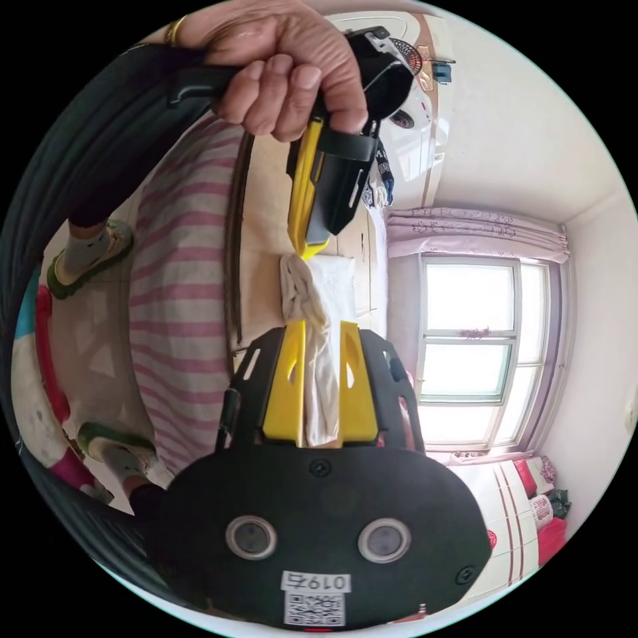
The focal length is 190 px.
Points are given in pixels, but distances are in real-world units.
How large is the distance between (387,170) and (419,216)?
1826 mm

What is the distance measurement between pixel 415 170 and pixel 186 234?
2.294m

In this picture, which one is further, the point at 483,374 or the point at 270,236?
the point at 483,374

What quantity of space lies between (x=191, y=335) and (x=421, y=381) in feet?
10.540

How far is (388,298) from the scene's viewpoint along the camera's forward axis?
8.843 ft

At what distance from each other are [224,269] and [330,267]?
0.200 meters

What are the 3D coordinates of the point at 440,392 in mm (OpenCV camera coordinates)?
(2105, 1187, 2728)

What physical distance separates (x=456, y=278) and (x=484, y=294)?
54.0 centimetres

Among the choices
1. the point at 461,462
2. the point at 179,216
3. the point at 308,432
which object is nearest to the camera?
the point at 179,216

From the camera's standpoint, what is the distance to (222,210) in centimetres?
20.0

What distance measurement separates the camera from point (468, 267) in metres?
2.338

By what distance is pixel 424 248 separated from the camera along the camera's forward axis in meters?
2.256

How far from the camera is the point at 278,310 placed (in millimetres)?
262

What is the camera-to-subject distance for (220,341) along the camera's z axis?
0.217 metres

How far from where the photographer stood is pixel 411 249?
2292mm

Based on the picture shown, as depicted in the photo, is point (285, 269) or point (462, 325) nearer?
point (285, 269)

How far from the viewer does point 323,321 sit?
28.8 cm

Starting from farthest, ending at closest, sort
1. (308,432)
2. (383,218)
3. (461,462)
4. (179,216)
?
(461,462) > (383,218) > (308,432) > (179,216)

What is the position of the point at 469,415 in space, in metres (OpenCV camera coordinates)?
(2.669, 1.632, 2.457)

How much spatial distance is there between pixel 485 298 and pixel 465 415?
2053 millimetres

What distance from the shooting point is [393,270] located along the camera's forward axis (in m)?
2.598

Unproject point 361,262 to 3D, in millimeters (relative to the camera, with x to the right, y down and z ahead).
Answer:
(190, -274, 805)

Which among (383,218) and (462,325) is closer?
(383,218)
